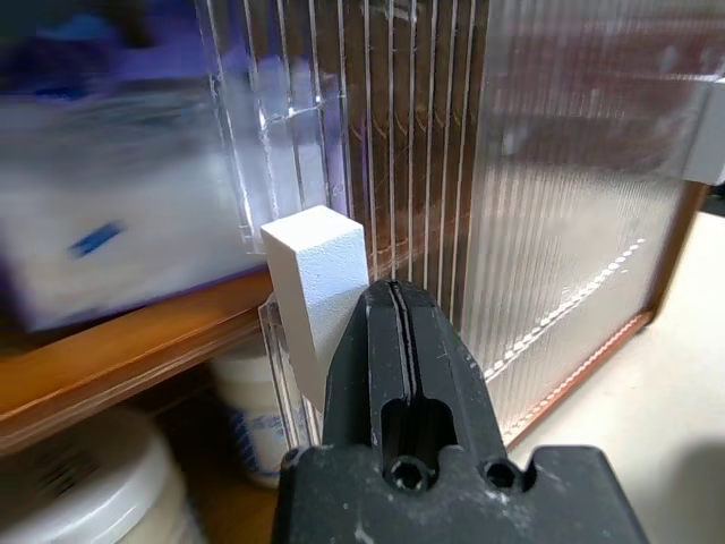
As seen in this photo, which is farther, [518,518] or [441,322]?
[441,322]

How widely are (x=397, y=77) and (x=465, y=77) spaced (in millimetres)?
29

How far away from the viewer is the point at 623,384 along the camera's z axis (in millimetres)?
278

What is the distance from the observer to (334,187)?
4.94 inches

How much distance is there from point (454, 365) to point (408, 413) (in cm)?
1.1

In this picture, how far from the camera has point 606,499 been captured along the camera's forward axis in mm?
55

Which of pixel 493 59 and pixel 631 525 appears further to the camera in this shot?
pixel 493 59

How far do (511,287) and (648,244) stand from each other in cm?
14.6

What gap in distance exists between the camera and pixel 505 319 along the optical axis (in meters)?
0.199

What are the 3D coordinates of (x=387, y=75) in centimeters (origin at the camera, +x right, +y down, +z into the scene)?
(0.7, -5.5, 12.4)

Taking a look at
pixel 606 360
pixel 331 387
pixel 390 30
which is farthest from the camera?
pixel 606 360

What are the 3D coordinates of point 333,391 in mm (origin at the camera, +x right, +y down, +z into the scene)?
(-5, 20, 73)

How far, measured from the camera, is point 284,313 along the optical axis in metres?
0.108

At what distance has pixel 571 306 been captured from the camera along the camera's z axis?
0.246 metres

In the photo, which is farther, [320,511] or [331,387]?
[331,387]

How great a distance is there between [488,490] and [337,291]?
5.5 centimetres

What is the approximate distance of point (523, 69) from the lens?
15.5 centimetres

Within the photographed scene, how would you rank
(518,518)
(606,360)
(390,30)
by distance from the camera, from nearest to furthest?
(518,518), (390,30), (606,360)

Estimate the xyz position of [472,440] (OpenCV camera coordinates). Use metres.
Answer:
(0.016, 0.024, 0.064)

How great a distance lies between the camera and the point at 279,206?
0.389 feet

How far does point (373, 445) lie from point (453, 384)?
1.6cm

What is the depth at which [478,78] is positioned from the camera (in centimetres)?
14.6

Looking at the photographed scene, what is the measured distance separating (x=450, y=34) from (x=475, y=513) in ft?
0.423
